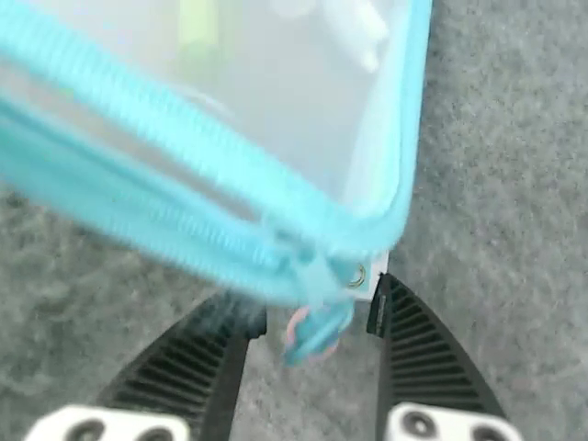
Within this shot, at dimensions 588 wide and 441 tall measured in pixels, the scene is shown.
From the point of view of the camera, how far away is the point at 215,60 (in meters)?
0.186

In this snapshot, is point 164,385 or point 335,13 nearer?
point 164,385

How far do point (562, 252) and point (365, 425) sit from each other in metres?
0.127

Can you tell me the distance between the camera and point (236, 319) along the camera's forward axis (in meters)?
0.112

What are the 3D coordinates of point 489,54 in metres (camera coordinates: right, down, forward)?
(0.096, -0.086, 0.214)

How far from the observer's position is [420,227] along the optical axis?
0.198 m

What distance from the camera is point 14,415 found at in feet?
0.568

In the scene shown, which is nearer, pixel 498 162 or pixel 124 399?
pixel 124 399

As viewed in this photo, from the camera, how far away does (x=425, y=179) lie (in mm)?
201

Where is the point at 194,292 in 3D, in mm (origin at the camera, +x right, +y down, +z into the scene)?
(-48, 32, 185)

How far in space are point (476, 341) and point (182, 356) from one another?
15.0 cm

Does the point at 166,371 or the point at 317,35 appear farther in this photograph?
the point at 317,35

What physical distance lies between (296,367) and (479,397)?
0.113 metres

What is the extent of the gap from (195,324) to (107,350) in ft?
0.320

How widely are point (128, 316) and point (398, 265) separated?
0.124 meters

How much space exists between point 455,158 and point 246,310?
13.8cm

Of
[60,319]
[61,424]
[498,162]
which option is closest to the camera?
[61,424]

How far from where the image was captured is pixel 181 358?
9.3 centimetres

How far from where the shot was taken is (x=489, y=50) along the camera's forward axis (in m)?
0.214

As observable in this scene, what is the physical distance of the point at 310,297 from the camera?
0.403 feet

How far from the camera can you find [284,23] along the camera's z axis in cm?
19.0

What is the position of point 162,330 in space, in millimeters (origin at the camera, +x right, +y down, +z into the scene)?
(-61, 48, 182)

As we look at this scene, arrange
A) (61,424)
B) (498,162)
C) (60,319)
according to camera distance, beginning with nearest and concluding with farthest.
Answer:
(61,424)
(60,319)
(498,162)
